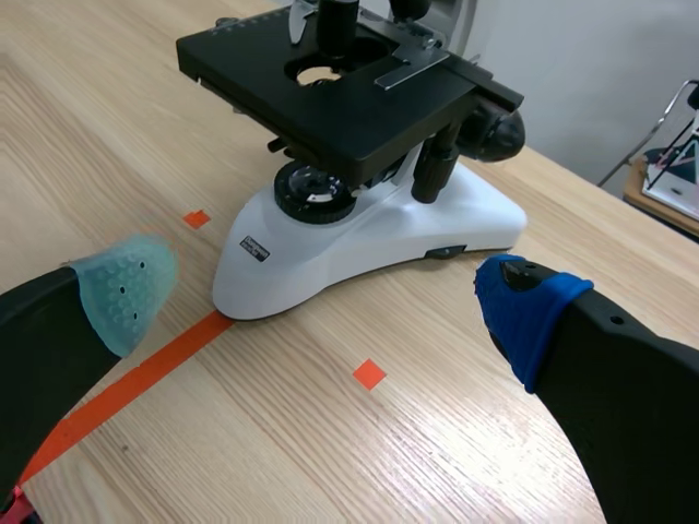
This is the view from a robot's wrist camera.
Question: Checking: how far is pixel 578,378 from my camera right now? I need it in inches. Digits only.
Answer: 3.3

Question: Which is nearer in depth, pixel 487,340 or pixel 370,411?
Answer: pixel 370,411

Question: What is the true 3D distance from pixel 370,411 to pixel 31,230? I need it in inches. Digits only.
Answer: 12.8

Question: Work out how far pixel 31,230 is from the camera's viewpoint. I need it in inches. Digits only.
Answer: 14.3

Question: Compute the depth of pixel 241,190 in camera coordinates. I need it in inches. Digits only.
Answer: 17.0

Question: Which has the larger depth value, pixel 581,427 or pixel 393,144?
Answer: pixel 393,144

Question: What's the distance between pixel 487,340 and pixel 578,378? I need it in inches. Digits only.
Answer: 11.6

